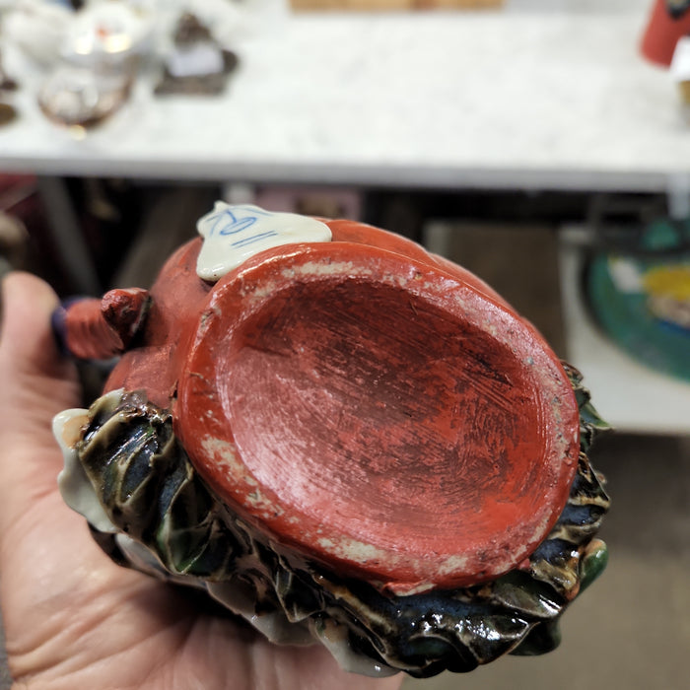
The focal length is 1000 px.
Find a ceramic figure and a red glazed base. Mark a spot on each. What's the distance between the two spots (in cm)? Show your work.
Ceramic figure: pixel (339, 443), depth ≈ 20.2 cm
Red glazed base: pixel (379, 414), depth ≈ 20.5 cm
Difference across the image ≈ 1.0 cm
Depth difference = 20.5 - 20.2 = 0.3 cm
Distance = sqrt(difference across the image^2 + depth difference^2) = sqrt(1.0^2 + 0.3^2) = 1.0 cm
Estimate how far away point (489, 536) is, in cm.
19.8
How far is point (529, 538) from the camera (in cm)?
20.1
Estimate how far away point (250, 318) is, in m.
0.199
